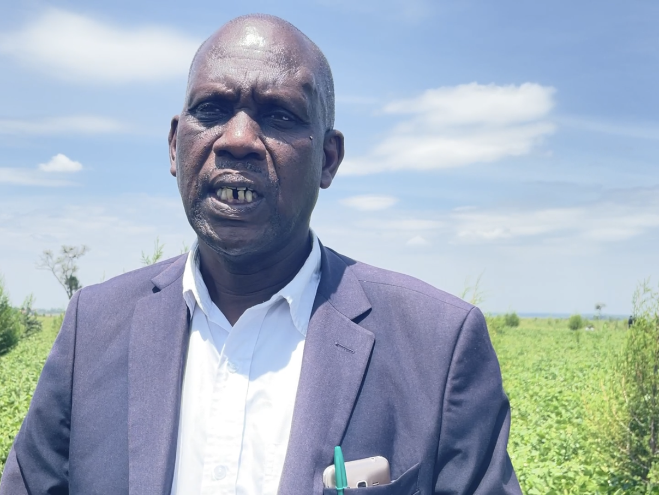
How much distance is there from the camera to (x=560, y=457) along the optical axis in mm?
7996

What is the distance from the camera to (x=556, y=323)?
60875 millimetres

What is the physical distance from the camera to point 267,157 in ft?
6.30

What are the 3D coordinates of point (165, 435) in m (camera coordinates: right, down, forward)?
(-0.47, 0.54, 1.84)

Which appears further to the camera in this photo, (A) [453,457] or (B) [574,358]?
(B) [574,358]

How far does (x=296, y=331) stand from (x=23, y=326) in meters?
26.6

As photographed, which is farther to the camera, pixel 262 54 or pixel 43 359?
pixel 43 359

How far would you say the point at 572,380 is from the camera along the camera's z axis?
1678cm

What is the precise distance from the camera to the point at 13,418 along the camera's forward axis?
8.95 m

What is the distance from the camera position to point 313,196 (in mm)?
2047

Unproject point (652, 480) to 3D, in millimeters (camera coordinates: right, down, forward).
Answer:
(3306, 2380, 6492)

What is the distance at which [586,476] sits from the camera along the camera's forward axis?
6836 mm

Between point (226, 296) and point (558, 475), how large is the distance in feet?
18.8

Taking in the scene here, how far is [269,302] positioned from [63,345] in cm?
70

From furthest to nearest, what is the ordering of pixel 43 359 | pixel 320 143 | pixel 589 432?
pixel 43 359
pixel 589 432
pixel 320 143

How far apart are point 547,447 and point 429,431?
7475 millimetres

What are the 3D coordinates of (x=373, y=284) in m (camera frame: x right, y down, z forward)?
(0.15, 0.13, 2.16)

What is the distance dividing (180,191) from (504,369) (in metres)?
14.7

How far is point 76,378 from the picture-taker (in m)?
2.03

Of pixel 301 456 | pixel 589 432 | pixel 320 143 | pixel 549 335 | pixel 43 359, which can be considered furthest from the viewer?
pixel 549 335

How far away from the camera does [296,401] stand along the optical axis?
72.3 inches

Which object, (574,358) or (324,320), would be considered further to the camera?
(574,358)

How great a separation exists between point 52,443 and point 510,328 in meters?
49.3
